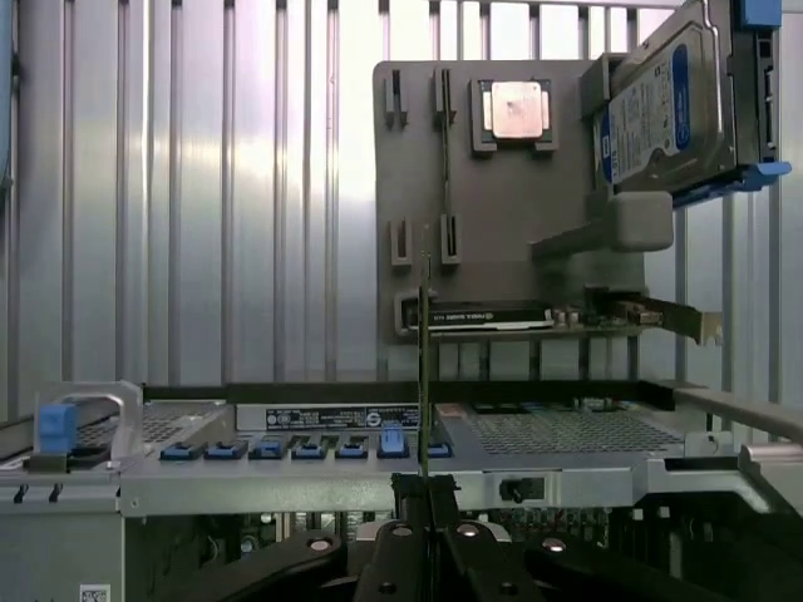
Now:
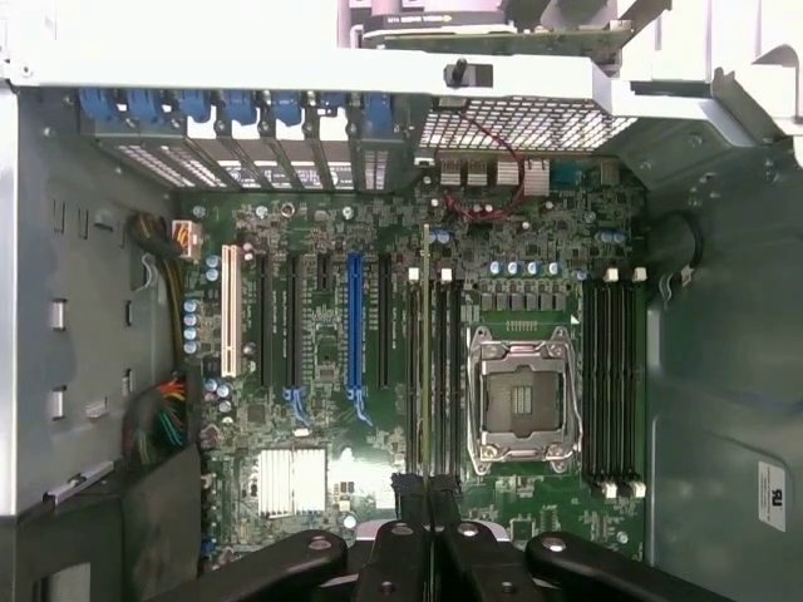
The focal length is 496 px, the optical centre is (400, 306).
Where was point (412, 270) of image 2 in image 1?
hidden
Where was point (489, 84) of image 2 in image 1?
[540, 497]
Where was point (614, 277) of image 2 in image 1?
[639, 516]
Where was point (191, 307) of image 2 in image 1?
[247, 549]
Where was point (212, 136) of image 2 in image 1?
hidden
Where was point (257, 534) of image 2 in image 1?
out of view
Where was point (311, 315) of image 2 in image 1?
hidden
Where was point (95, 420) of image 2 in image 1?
out of view
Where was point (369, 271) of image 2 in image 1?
hidden
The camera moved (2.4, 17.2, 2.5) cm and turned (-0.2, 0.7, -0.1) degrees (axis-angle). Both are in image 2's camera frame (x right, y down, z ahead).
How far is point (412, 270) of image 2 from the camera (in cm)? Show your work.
In image 1: hidden, so can't triangulate
Depth by eye: about 32.5 cm
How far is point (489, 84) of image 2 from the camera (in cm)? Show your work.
In image 1: (540, 497)
Lens distortion: small
Without the rotation = (540, 497) rotated by (0.2, -0.7, 0.1) degrees = (533, 495)
Shift in y = 495 - 84 = 411 px
Pixels from centre = 495 - 306 = 189 px
Depth = (focal length * move down - pixels from centre * move ahead) / shift = (496 * 17.2 - 189 * 2.5) / 411 = (8531.2 - 472.5) / 411 = 8058.7 / 411 = 19.6 cm
